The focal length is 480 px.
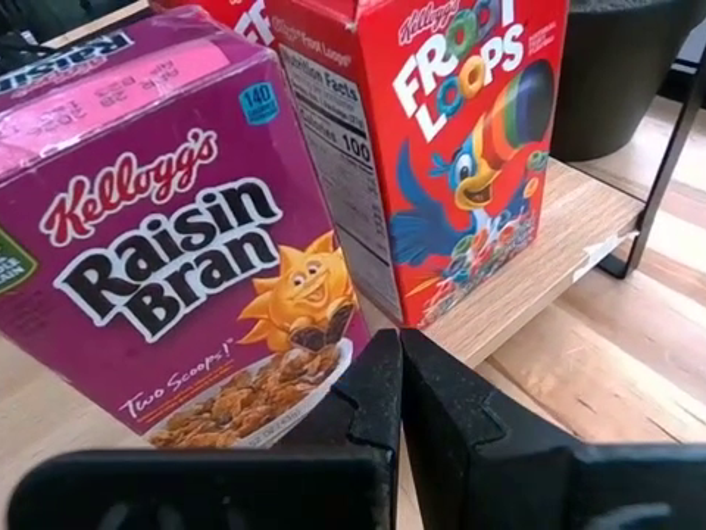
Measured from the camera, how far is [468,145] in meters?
0.14

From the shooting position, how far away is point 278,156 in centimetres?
10.3

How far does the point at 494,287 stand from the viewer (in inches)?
7.49

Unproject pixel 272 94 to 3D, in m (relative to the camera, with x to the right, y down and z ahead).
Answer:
(-0.016, -0.034, 0.094)

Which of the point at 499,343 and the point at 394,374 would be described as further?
the point at 499,343

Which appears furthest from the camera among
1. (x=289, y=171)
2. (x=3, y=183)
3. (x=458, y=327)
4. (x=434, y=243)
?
(x=458, y=327)

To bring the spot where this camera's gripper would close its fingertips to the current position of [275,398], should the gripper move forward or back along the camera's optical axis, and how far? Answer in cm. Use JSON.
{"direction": "forward", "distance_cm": 4.3}

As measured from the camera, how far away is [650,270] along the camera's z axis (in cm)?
23.4

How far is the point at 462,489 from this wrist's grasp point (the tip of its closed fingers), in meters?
0.05

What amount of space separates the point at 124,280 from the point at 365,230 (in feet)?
0.24

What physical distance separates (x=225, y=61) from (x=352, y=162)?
0.163ft

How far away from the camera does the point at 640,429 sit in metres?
0.19

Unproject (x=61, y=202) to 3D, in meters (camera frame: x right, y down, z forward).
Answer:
(-0.052, -0.011, 0.084)

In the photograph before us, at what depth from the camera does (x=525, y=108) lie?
14.5 cm

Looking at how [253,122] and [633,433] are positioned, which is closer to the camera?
[253,122]

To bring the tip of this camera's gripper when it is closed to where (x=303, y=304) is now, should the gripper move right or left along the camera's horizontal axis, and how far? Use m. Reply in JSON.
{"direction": "left", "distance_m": 0.026}

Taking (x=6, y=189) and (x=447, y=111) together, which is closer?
(x=6, y=189)

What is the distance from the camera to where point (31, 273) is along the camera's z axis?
0.289ft

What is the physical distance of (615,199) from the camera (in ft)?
0.69

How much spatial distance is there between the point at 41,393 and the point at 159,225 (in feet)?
0.50

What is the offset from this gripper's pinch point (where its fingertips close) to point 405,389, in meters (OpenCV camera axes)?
(-0.002, 0.003, -0.024)

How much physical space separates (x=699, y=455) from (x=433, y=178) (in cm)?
10.9

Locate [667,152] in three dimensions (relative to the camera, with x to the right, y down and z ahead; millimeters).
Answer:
(119, -43, 178)

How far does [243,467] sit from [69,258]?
74 millimetres

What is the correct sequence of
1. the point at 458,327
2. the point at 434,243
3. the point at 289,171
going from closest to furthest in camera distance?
the point at 289,171, the point at 434,243, the point at 458,327

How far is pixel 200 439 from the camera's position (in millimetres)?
143

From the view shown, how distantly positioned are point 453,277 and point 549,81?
7.2cm
